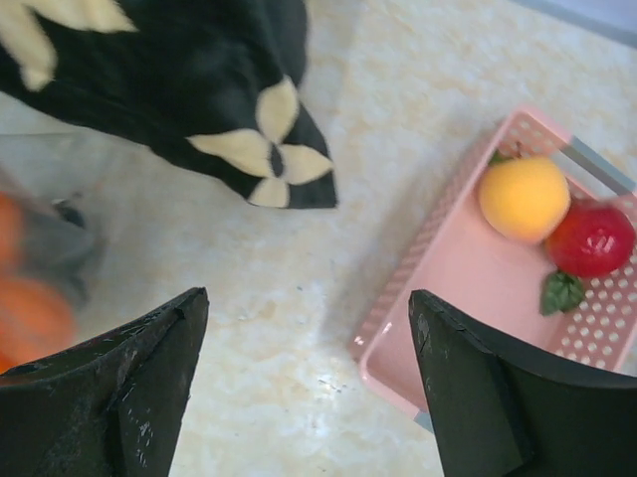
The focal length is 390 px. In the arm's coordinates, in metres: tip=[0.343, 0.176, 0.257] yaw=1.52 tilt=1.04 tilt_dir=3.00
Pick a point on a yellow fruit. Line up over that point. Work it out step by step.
Yellow fruit: pixel (523, 193)
Spot straight below the gripper: (272, 299)
Gap right in the image: about 0.226 m
Gap up in the image: about 0.101 m
Image right, in the arm's axes = (cos(yaw), sin(yaw)) = (cos(1.52), sin(1.52)) = (0.051, 0.999)
Image up, in the arm's axes = (-sin(yaw), cos(yaw)) = (-0.999, 0.051)
Move = gap right * image right + gap up * image up = 0.226 * (0.051, 0.999) + 0.101 * (-0.999, 0.051) = (-0.089, 0.231) m
Goal = tip + move = (0.343, 0.176) + (-0.089, 0.231) = (0.254, 0.407) m
Distance to move = sqrt((-0.089)^2 + 0.231^2) = 0.248 m
Lined up already (within 0.02 m)? 0.248 >= 0.02, so no
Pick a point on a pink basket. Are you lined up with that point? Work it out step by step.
Pink basket: pixel (490, 275)
Spot straight below the gripper: (272, 299)
Gap right in the image: about 0.234 m
Gap up in the image: about 0.028 m
Image right, in the arm's axes = (cos(yaw), sin(yaw)) = (cos(1.52), sin(1.52)) = (0.051, 0.999)
Image up, in the arm's axes = (-sin(yaw), cos(yaw)) = (-0.999, 0.051)
Move = gap right * image right + gap up * image up = 0.234 * (0.051, 0.999) + 0.028 * (-0.999, 0.051) = (-0.016, 0.235) m
Goal = tip + move = (0.343, 0.176) + (-0.016, 0.235) = (0.327, 0.411) m
Distance to move = sqrt((-0.016)^2 + 0.235^2) = 0.236 m
Lined up (within 0.02 m)? 0.236 >= 0.02, so no
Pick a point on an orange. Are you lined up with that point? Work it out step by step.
Orange: pixel (36, 315)
Spot straight below the gripper: (272, 299)
Gap right in the image: about -0.146 m
Gap up in the image: about -0.012 m
Image right, in the arm's axes = (cos(yaw), sin(yaw)) = (cos(1.52), sin(1.52)) = (0.051, 0.999)
Image up, in the arm's axes = (-sin(yaw), cos(yaw)) = (-0.999, 0.051)
Move = gap right * image right + gap up * image up = -0.146 * (0.051, 0.999) + (-0.012) * (-0.999, 0.051) = (0.005, -0.146) m
Goal = tip + move = (0.343, 0.176) + (0.005, -0.146) = (0.348, 0.030) m
Distance to move = sqrt(0.005^2 + (-0.146)^2) = 0.146 m
Lined up (within 0.02 m)? 0.146 >= 0.02, so no
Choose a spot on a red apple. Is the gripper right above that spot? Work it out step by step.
Red apple: pixel (591, 243)
Spot straight below the gripper: (272, 299)
Gap right in the image: about 0.302 m
Gap up in the image: about 0.055 m
Image right, in the arm's axes = (cos(yaw), sin(yaw)) = (cos(1.52), sin(1.52)) = (0.051, 0.999)
Image up, in the arm's axes = (-sin(yaw), cos(yaw)) = (-0.999, 0.051)
Move = gap right * image right + gap up * image up = 0.302 * (0.051, 0.999) + 0.055 * (-0.999, 0.051) = (-0.040, 0.305) m
Goal = tip + move = (0.343, 0.176) + (-0.040, 0.305) = (0.303, 0.481) m
Distance to move = sqrt((-0.040)^2 + 0.305^2) = 0.308 m
Lined up (within 0.02 m)? 0.308 >= 0.02, so no
